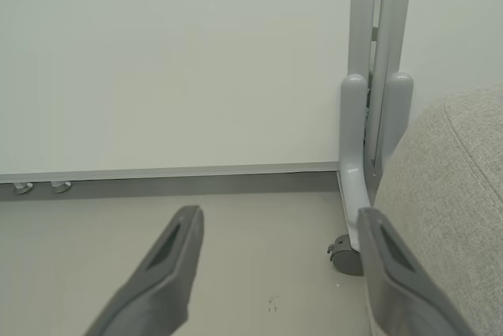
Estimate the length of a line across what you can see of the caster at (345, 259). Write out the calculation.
Physical span ~ 5.8 cm
Opposite edges: (335, 240), (354, 275)
Span in pixels = sqrt((354 - 335)**2 + (275 - 240)**2) = 40 px
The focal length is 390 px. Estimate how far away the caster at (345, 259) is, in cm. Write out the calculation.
Depth = focal length * physical span / span in pixels = 390 * 5.8 / 40 = 56.5 cm
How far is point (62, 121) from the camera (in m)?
0.661
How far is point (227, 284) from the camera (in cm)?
58.0
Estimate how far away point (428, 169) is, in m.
0.280
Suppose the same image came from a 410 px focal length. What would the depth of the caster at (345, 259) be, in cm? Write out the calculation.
Depth = focal length * physical span / span in pixels = 410 * 5.8 / 40 = 59.5 cm
